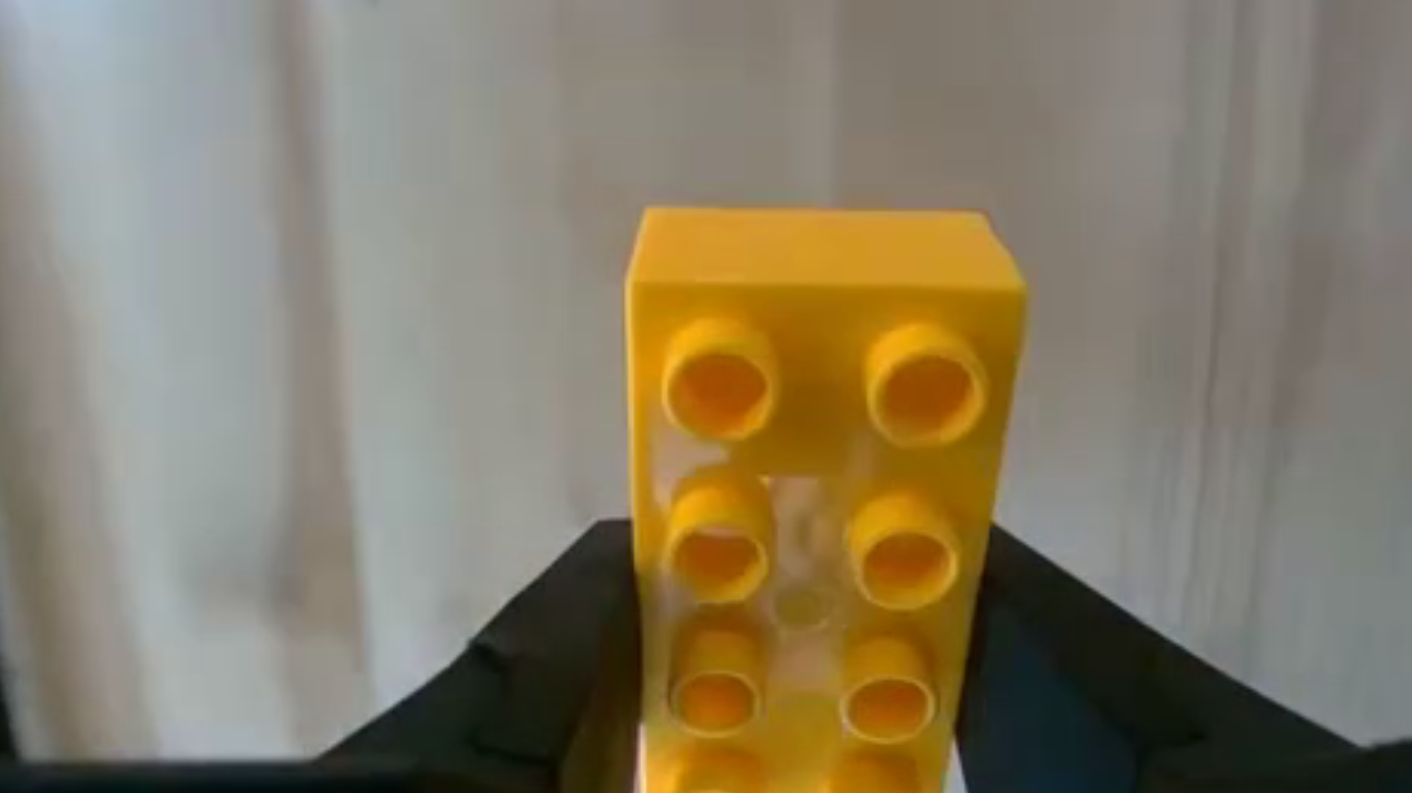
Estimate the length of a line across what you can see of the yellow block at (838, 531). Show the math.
Physical span ≈ 3.0 cm
Opposite edges: (634, 527), (983, 534)
Apparent span = √((983 − 634)² + (534 − 527)²) = 349 px
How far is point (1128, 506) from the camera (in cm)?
15.5
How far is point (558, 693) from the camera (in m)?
0.07
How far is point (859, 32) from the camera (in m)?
0.15
